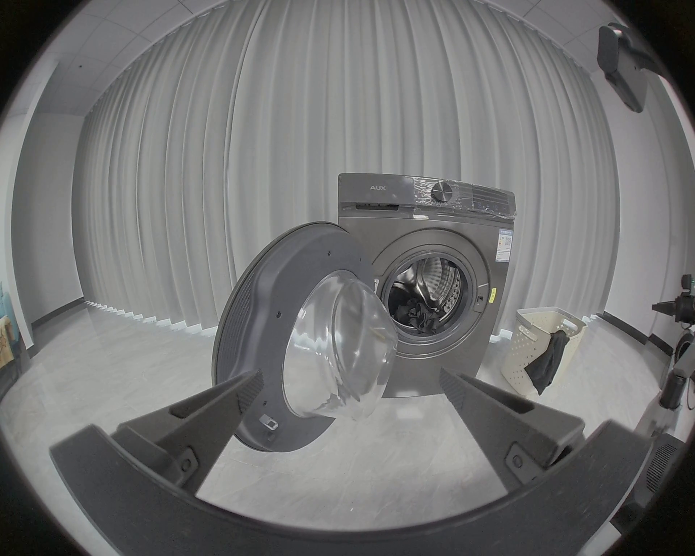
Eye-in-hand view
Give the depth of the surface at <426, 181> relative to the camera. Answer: The depth is 48.1 centimeters.
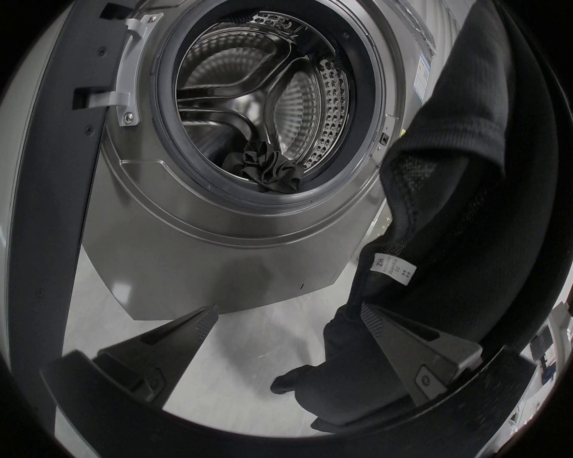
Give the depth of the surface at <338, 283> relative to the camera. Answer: The depth is 56.0 centimeters.
